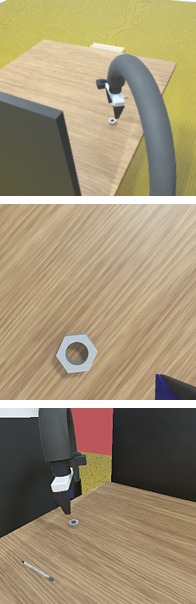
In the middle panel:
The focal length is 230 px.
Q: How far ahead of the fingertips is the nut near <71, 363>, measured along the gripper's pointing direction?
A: About 70 mm.
